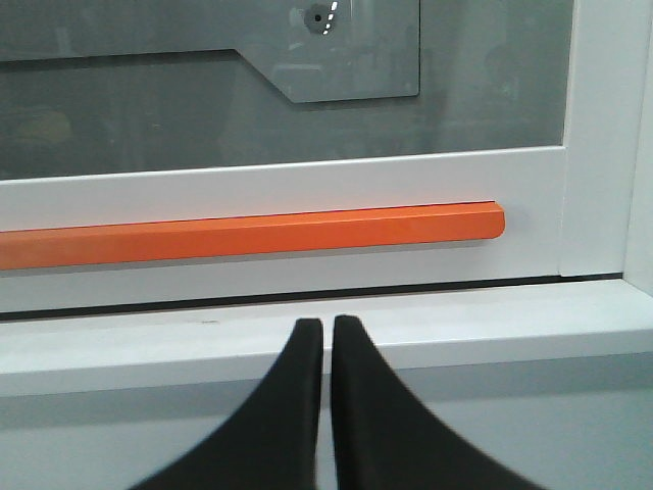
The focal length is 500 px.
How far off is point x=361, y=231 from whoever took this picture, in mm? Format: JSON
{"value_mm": 371}
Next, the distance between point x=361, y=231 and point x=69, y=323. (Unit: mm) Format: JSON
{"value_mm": 230}
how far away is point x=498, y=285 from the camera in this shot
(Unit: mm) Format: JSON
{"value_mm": 415}
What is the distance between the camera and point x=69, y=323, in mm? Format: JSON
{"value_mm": 381}
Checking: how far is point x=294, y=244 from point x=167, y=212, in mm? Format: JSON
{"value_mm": 98}
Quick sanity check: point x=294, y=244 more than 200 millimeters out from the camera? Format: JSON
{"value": true}
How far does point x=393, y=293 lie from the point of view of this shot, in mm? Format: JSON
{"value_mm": 411}
